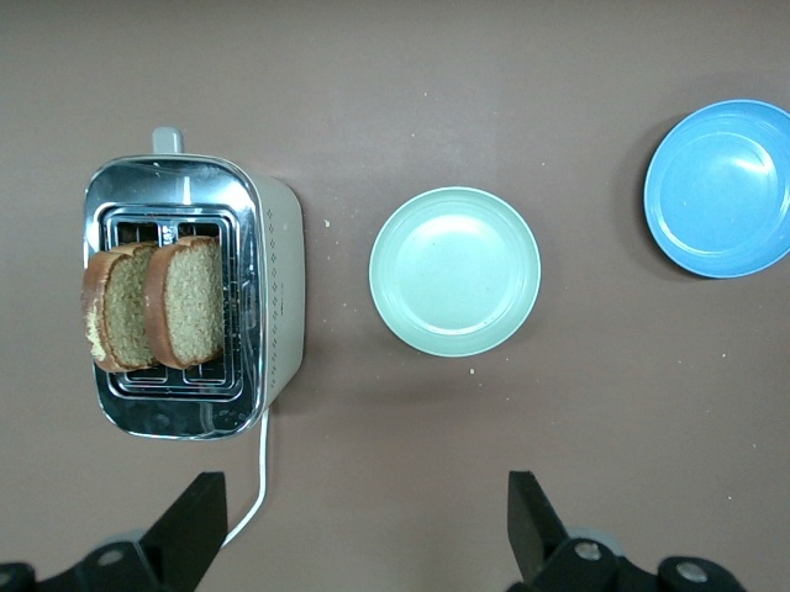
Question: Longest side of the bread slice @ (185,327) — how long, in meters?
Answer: 0.104

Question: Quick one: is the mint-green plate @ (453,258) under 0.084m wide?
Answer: No.

